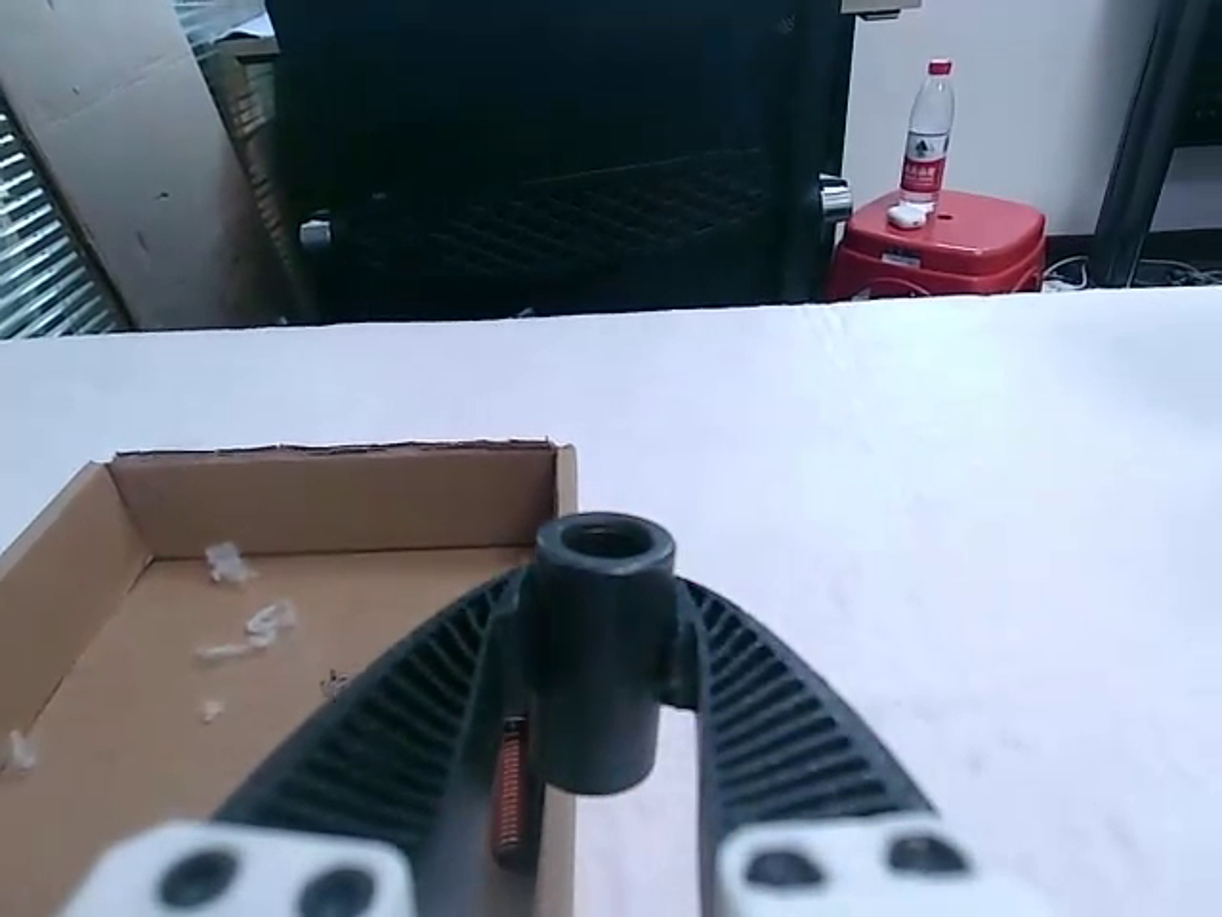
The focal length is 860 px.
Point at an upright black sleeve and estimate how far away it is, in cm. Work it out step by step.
Location: (606, 669)
Opposite edges: (583, 793), (613, 514)
Size in the image = sqrt((613 - 583)**2 + (793 - 514)**2) = 281 px
True size ~ 4.2 cm
Distance from the camera = focal length * true size / size in the image = 860 * 4.2 / 281 = 12.9 cm
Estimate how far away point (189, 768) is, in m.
0.24
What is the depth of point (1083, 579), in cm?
28.6
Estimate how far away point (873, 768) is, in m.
0.09
